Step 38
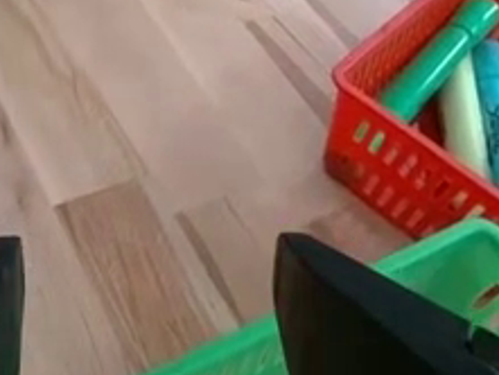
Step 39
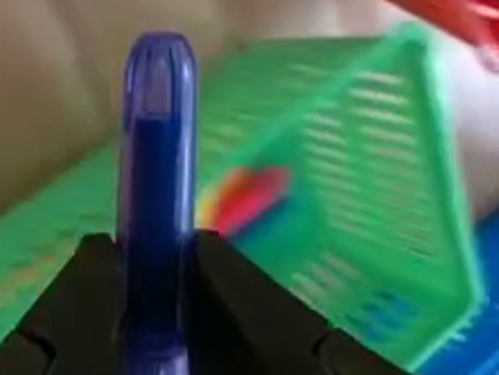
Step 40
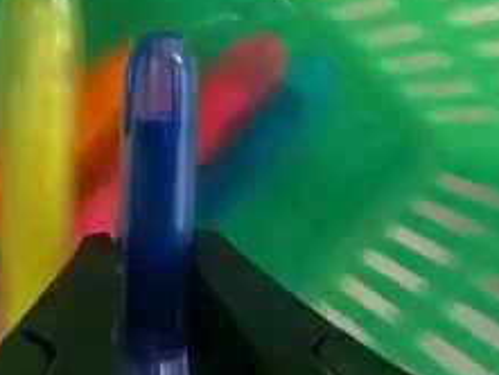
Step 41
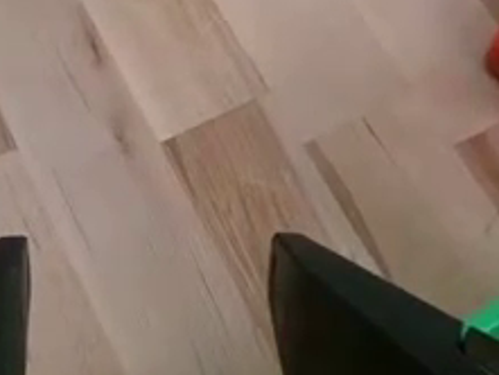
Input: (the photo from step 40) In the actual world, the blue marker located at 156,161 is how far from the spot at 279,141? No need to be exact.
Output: 2 in.
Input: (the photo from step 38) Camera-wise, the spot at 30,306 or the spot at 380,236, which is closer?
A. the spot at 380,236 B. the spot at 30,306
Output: B
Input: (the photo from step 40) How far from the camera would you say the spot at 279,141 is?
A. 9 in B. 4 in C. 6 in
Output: C
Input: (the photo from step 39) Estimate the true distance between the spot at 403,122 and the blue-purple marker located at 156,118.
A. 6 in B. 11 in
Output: A
